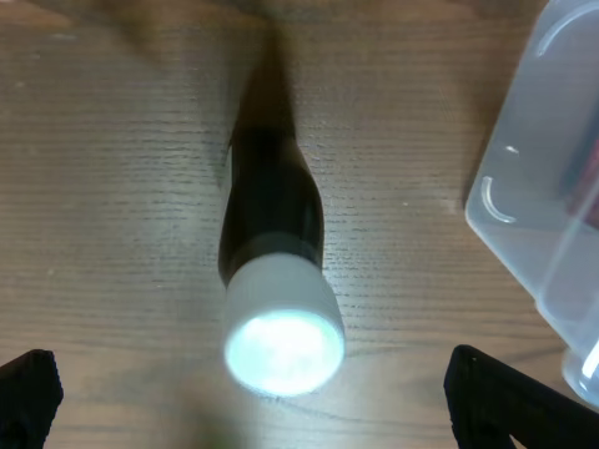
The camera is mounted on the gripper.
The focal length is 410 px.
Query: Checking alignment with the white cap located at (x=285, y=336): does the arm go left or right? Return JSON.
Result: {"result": "right"}
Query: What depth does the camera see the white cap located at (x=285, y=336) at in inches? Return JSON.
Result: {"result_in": 3.6}
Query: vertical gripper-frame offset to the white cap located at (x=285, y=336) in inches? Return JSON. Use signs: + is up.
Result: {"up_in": 0.3}
